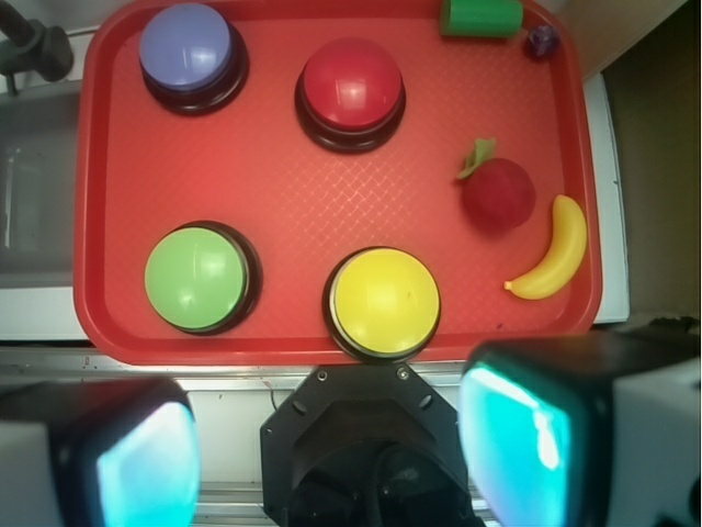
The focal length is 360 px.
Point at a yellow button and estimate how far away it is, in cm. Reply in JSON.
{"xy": [386, 300], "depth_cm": 24.2}
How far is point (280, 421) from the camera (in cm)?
26.4
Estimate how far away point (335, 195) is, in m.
0.289
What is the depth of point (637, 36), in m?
0.219
